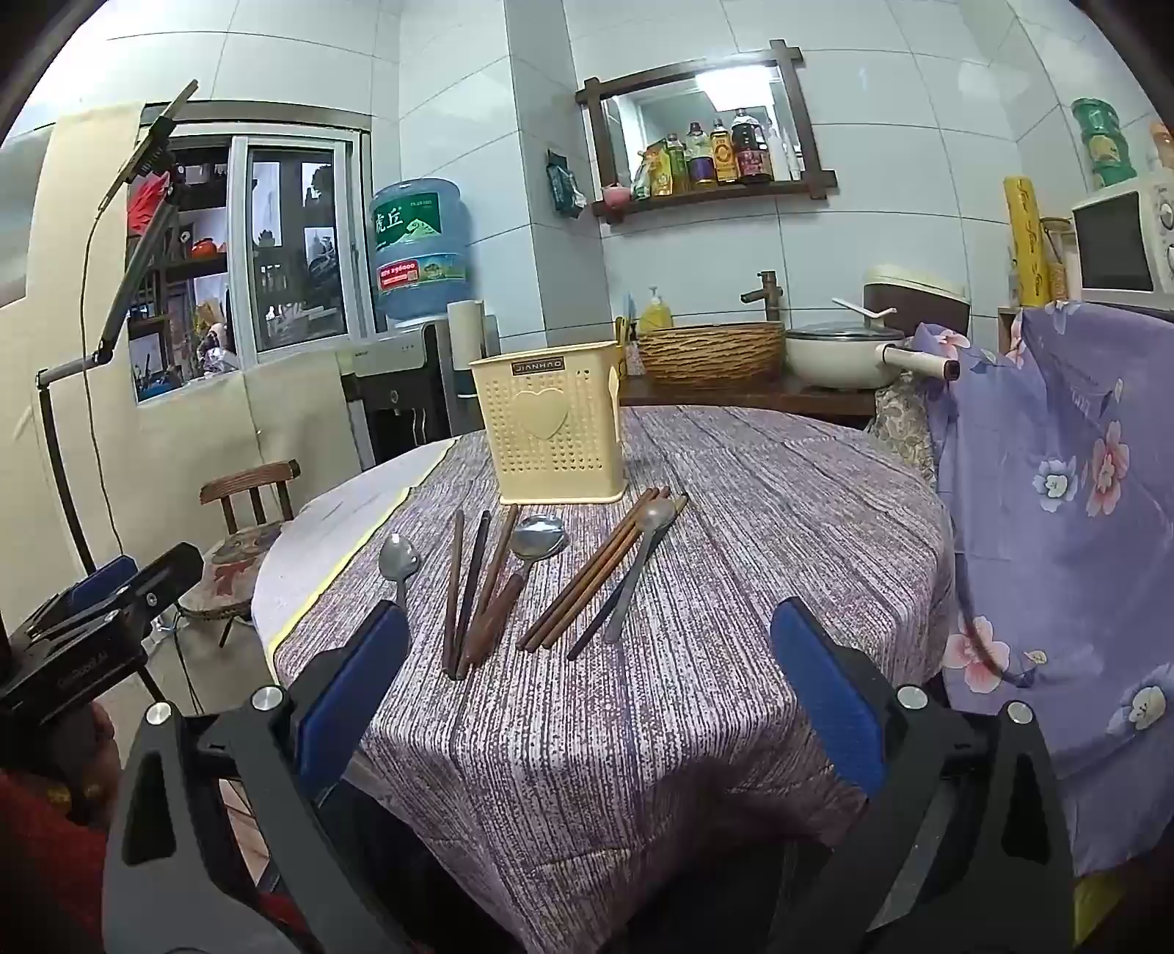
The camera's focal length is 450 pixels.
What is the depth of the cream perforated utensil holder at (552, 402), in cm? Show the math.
Actual size ≈ 13.3 cm
Edge pixels: (488, 435), (618, 421)
Apparent size = √((618 − 488)² + (435 − 421)²) = 131 px
Distance = focal length × actual size / apparent size = 450 × 13.3 / 131 = 45.7 cm
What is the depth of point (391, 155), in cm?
112.7
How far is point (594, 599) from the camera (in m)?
0.294
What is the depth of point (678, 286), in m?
1.313
